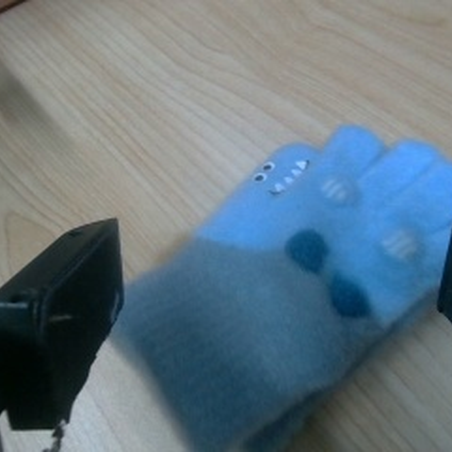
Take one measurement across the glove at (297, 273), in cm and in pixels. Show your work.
Real span: about 7.0 cm
Opposite edges: (229, 198), (366, 349)
Span in the image = sqrt((366 - 229)^2 + (349 - 198)^2) = 204 px
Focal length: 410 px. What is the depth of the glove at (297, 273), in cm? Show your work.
Distance from the camera = focal length * real span / span in the image = 410 * 7.0 / 204 = 14.1 cm
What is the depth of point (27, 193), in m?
0.18
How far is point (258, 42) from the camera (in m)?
0.21
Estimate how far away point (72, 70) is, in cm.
21.6
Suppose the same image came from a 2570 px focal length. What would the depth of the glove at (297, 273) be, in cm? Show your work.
Distance from the camera = focal length * real span / span in the image = 2570 * 7.0 / 204 = 88.2 cm
